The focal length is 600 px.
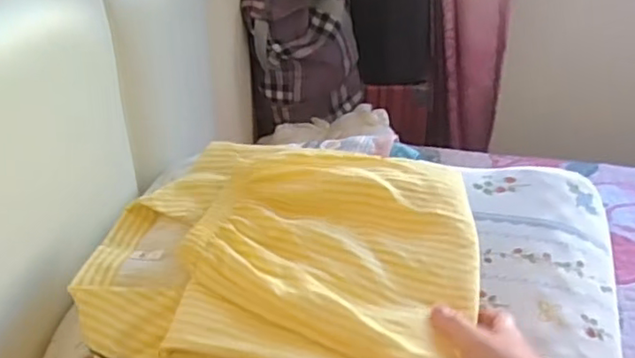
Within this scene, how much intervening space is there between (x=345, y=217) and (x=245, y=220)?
0.10m

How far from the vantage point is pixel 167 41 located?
2.872 ft

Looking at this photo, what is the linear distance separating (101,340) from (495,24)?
118.2 centimetres

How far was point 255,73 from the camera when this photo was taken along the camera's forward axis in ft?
4.01

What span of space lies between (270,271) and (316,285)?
0.138 feet

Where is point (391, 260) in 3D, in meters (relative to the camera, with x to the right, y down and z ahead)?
(0.066, 0.076, 0.561)

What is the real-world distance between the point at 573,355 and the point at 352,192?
0.24m

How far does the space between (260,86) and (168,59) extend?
1.172 feet

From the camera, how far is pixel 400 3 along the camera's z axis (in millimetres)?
1246

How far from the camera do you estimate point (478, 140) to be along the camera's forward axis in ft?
5.17

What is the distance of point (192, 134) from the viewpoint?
3.233 feet

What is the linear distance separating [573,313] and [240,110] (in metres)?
0.76

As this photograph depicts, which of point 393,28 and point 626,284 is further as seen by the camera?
point 393,28

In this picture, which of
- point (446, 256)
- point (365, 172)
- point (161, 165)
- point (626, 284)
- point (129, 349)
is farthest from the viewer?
point (626, 284)

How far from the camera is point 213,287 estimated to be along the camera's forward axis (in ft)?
1.72

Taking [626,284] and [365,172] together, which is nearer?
[365,172]

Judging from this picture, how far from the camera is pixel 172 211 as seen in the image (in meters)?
0.63

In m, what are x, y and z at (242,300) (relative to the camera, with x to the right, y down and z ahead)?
(-0.065, 0.105, 0.509)

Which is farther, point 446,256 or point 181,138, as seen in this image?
point 181,138

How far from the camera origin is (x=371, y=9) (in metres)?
1.25

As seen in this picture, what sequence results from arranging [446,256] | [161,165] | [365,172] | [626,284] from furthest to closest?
[626,284], [161,165], [365,172], [446,256]

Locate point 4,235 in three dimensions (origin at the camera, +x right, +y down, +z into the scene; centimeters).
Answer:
(-30.3, 5.4, 54.9)

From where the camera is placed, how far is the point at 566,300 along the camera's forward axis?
587mm
